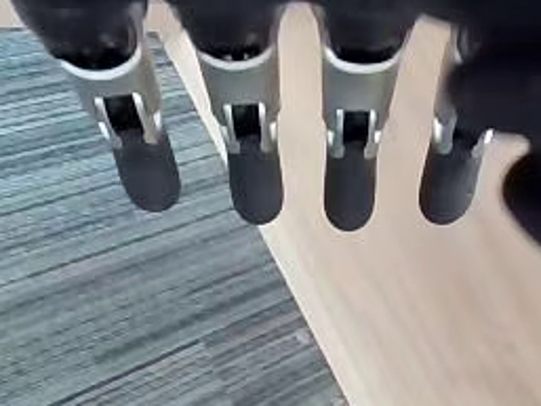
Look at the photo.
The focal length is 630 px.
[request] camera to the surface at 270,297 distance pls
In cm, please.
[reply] 68.0 cm
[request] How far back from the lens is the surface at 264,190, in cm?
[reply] 17.1 cm
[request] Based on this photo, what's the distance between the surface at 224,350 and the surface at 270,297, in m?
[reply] 0.080 m
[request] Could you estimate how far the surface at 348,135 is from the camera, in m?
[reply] 0.152 m
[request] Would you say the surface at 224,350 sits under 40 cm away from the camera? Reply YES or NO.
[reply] NO
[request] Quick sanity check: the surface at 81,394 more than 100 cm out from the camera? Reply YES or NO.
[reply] NO
